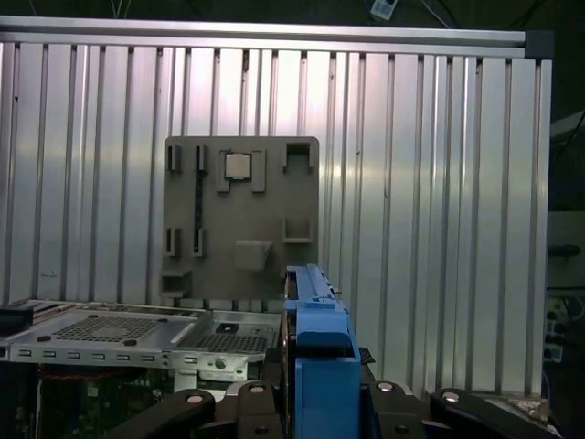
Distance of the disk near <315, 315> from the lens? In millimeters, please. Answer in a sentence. The disk near <315, 315> lies at roughly 126 millimeters from the camera.
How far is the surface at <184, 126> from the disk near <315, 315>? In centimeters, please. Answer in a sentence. The Euclidean distance from the surface at <184, 126> to the disk near <315, 315> measures 43.3 centimeters.
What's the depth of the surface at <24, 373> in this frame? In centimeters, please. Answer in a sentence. Along the camera's viewing axis, the surface at <24, 373> is 47.3 centimeters out.
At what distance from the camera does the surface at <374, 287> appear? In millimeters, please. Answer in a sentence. The distance between the lens and the surface at <374, 287> is 487 millimeters.
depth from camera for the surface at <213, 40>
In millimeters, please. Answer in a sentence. The camera is separated from the surface at <213, 40> by 496 millimeters.
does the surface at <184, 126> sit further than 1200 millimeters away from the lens no
